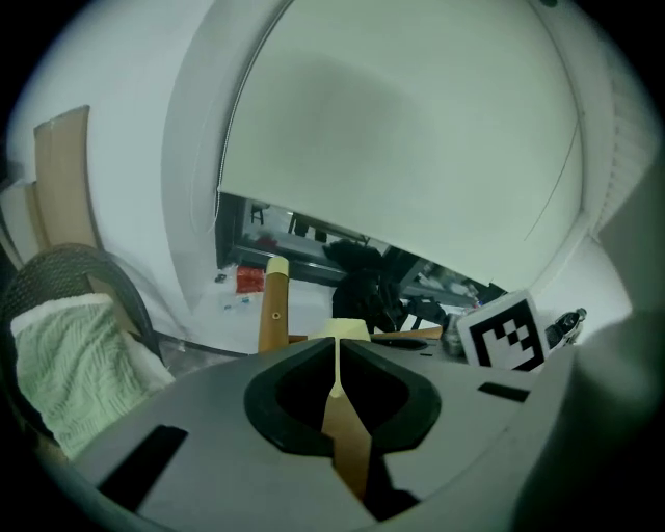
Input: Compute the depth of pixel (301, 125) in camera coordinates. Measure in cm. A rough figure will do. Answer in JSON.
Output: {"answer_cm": 32}
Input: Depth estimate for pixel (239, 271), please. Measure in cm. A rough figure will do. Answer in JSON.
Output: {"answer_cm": 63}
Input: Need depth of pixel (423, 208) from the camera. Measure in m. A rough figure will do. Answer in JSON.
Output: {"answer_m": 0.51}
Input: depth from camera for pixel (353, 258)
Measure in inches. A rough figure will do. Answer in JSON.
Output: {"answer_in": 36}
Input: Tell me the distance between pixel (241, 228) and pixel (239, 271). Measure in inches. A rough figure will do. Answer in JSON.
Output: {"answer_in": 10}
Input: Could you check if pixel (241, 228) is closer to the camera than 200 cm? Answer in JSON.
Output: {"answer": true}
